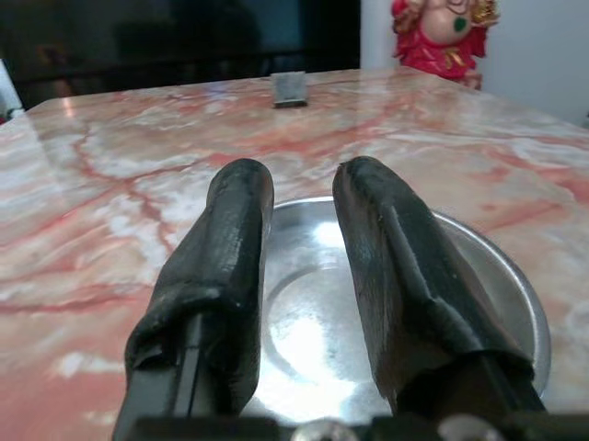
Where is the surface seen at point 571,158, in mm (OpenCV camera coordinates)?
(309, -63, 410)

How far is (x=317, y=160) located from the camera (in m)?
0.446

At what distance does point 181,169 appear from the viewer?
0.444 metres

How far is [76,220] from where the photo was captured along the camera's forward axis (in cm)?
35.5

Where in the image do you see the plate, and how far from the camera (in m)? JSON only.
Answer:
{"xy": [305, 332], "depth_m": 0.222}

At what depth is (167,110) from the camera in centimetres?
69.0

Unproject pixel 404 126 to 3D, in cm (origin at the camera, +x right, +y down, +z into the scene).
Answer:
(16.0, -12.8, 53.5)

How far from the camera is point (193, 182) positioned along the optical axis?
1.350ft

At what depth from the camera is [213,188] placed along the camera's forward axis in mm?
87

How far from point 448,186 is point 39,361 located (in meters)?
0.361

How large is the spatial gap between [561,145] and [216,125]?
472 mm

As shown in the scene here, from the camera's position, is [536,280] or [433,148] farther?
[433,148]

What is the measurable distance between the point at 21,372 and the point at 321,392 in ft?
0.561

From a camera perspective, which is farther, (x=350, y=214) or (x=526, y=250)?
(x=526, y=250)

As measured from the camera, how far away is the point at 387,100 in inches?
26.18

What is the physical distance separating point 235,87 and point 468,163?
1.872 ft

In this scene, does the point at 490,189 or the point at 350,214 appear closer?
the point at 350,214

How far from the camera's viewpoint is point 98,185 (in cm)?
42.2
